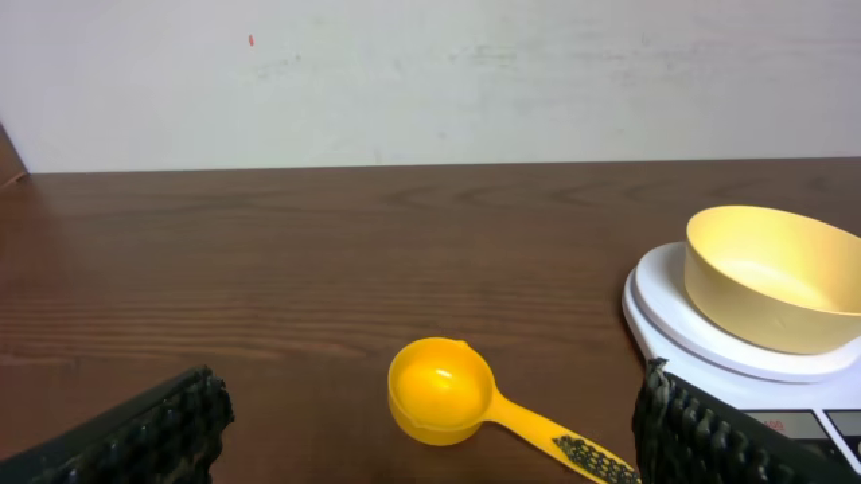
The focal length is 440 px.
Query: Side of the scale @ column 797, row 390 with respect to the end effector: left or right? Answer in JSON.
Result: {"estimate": "right"}
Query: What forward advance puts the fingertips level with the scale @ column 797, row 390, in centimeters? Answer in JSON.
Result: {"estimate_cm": 12.5}
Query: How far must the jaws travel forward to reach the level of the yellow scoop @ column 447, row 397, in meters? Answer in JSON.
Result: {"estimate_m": 0.138}
